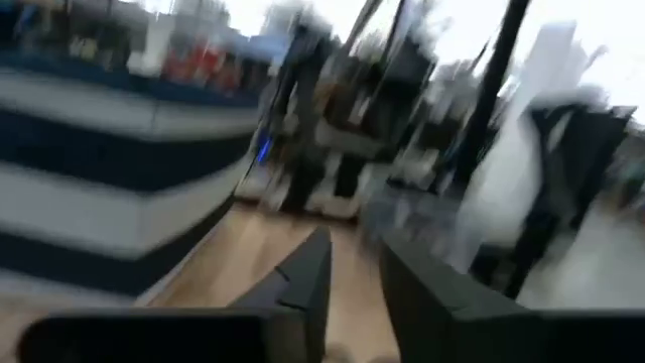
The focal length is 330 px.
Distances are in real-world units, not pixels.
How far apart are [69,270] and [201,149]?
20.8 cm

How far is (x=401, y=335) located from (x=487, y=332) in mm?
40

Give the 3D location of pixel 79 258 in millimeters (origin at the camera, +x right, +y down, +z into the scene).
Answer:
(-286, 86, 374)

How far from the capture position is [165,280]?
0.448m

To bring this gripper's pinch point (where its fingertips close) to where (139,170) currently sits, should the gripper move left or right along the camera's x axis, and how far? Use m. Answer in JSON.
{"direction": "left", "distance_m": 0.201}

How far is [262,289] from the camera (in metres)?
0.065

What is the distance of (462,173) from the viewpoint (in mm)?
864

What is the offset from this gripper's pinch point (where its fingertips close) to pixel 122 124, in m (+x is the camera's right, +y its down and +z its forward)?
(-0.208, -0.077, 0.205)

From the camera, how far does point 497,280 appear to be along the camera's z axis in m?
1.033

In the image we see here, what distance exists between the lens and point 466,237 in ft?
2.242

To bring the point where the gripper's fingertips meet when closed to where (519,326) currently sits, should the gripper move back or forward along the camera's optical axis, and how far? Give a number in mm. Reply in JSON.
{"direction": "back", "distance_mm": 69}

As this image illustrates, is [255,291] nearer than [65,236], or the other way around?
[255,291]

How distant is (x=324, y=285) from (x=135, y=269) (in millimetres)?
393

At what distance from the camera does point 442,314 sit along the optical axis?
61 millimetres

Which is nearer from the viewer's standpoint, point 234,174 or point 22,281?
point 22,281

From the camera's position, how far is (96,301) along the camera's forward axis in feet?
1.310

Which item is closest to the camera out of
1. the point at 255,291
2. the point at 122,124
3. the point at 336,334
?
the point at 255,291

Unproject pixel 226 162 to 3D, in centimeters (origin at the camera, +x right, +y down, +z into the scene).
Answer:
(-16.1, -3.5, 52.8)

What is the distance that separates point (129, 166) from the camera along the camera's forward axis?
12.99 inches

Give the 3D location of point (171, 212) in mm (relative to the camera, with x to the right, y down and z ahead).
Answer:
(-199, 36, 420)

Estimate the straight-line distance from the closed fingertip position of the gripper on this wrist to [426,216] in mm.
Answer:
589

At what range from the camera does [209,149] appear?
453 mm

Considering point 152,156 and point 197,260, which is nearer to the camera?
point 152,156

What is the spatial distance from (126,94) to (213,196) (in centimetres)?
24.6

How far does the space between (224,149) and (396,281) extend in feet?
1.497

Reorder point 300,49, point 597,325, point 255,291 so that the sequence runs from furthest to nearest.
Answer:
point 300,49
point 255,291
point 597,325

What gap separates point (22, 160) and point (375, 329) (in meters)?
0.478
